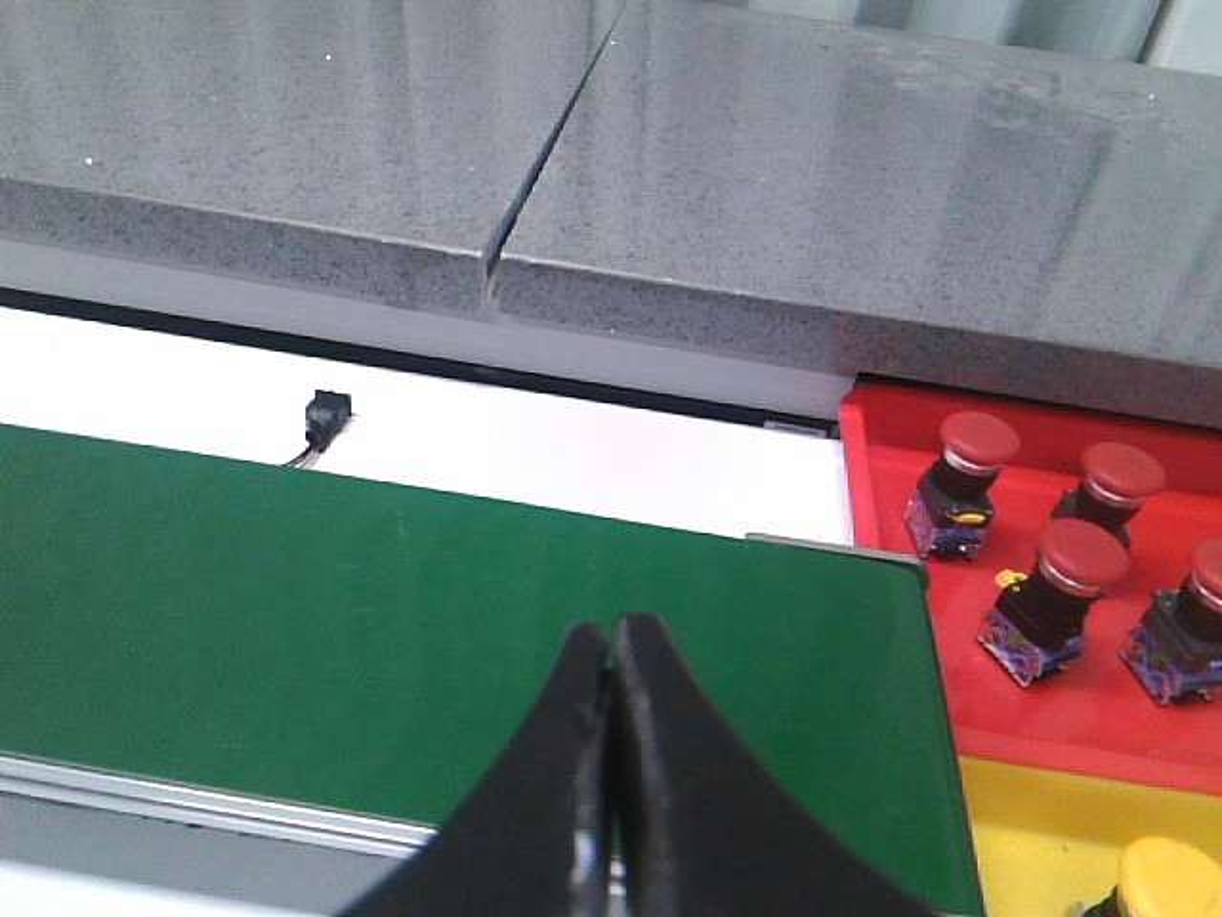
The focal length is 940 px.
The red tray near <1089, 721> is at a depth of 42.9 centimeters.
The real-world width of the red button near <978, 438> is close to 3.5 centimeters.
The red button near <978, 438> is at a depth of 46.2 centimeters.
